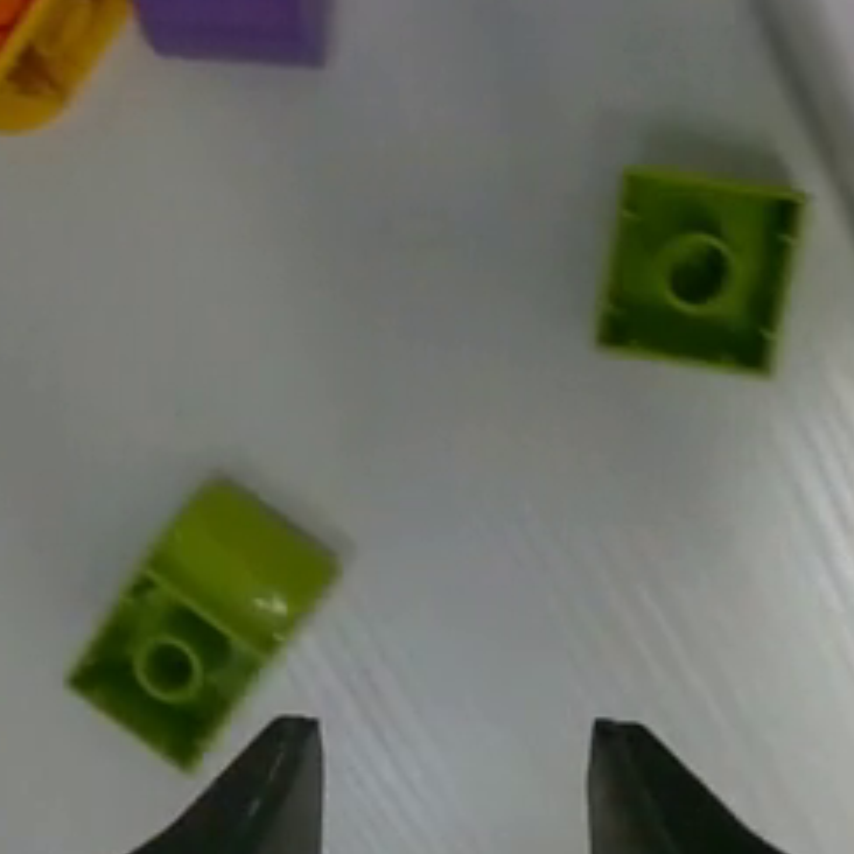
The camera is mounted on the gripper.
Q1. Does the lime green lego at <232, 579> have to move left or right to be centred horizontally in the picture?
A1. Right.

Q2. Is the lime green lego at <232, 579> skinnier than 0.016 meters? (yes/no)
A2. No.

